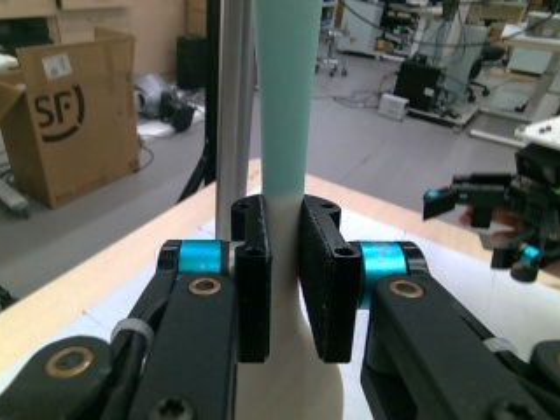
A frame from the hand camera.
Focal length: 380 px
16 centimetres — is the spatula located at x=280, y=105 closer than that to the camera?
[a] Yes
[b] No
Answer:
[a] Yes
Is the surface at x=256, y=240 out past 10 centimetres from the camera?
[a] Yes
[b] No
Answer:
[b] No
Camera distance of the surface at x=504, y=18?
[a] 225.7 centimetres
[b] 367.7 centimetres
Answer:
[b] 367.7 centimetres
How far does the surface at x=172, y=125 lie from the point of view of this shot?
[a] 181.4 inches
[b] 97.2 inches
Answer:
[b] 97.2 inches
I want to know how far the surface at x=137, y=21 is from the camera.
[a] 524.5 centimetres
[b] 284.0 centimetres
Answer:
[b] 284.0 centimetres
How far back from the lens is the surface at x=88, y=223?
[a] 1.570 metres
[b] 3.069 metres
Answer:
[a] 1.570 metres
